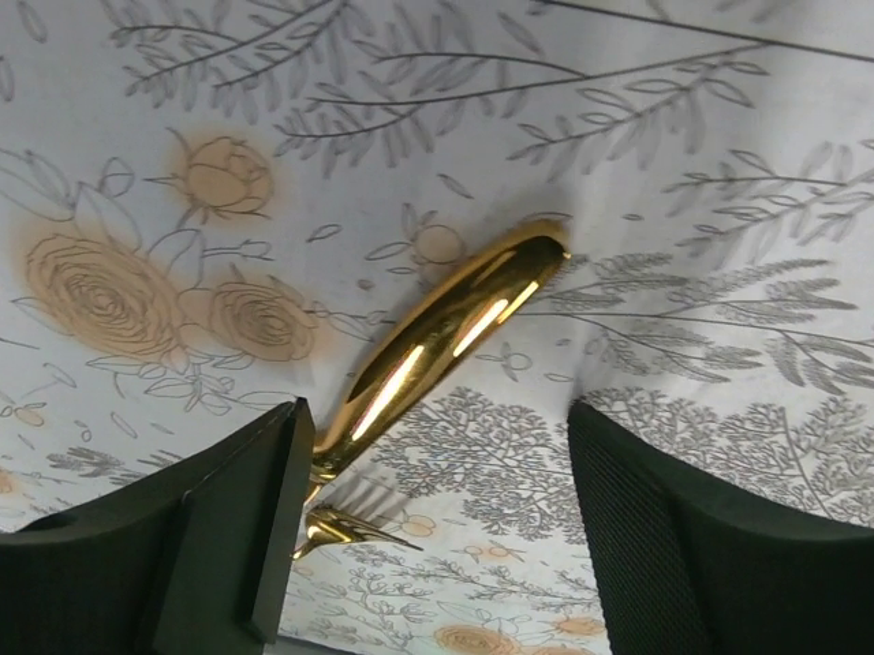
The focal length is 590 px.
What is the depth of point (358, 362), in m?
0.149
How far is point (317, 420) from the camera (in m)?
0.168
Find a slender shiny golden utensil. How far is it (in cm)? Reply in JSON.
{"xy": [464, 310], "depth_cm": 12.5}
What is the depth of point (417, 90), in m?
0.099
